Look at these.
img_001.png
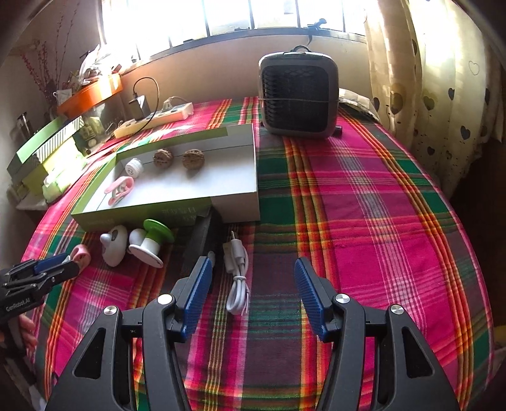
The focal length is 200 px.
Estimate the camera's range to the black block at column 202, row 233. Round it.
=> ~14 cm
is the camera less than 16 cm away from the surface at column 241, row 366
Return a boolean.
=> true
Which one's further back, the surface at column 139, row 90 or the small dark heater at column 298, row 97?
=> the surface at column 139, row 90
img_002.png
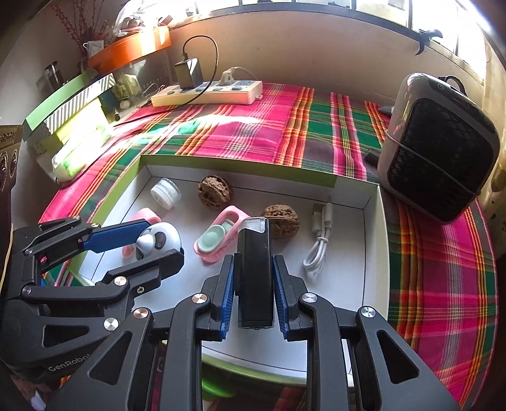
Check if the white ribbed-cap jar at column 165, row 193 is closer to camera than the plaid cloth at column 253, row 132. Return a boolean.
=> true
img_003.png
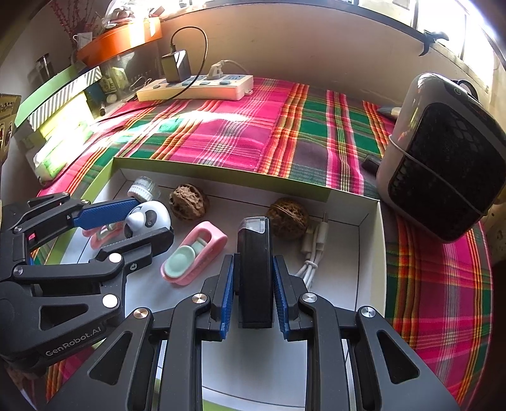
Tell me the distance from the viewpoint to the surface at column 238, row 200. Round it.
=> ~16 cm
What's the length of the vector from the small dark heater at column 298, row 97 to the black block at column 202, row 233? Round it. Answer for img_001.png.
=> ~22 cm
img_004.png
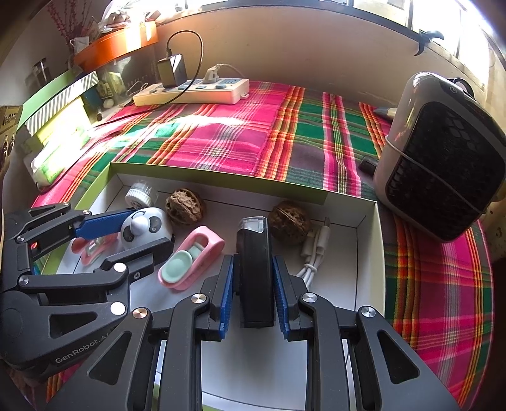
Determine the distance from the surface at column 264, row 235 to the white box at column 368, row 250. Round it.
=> ~7 cm
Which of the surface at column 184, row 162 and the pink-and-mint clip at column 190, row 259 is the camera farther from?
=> the surface at column 184, row 162
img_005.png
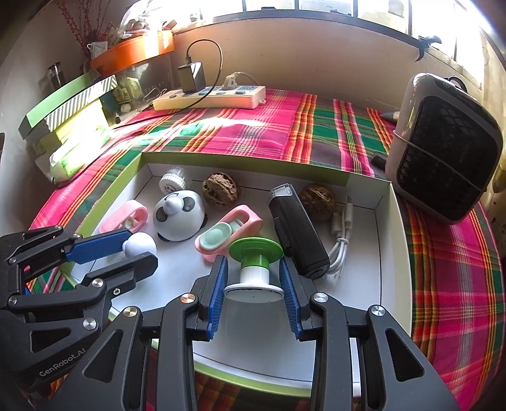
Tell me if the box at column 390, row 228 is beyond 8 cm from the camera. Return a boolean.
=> true
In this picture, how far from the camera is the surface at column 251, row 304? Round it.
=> ~11 cm
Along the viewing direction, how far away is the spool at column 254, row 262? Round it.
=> ~11 cm
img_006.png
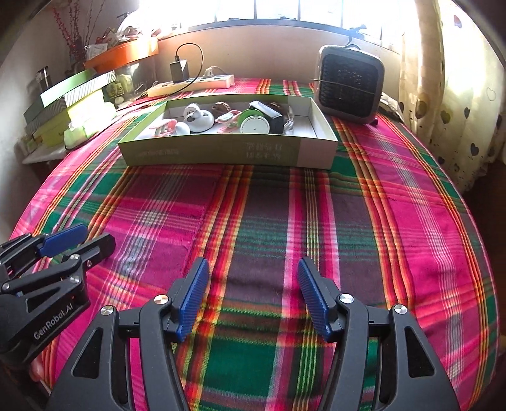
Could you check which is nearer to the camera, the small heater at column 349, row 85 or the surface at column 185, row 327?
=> the surface at column 185, row 327
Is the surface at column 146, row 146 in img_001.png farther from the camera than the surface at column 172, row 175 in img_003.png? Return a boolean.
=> true
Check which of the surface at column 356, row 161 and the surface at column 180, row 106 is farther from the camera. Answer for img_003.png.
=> the surface at column 180, row 106
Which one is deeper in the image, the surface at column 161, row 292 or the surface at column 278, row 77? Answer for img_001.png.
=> the surface at column 278, row 77
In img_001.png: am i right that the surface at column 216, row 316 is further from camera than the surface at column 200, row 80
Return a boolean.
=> false
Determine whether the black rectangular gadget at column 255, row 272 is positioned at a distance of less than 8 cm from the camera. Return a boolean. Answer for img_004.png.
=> false
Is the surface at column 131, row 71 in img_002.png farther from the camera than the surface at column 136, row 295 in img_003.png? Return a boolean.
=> true
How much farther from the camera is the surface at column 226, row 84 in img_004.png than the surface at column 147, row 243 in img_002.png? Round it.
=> 16 cm
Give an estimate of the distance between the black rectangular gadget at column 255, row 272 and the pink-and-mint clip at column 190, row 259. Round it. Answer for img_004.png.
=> ~4 cm
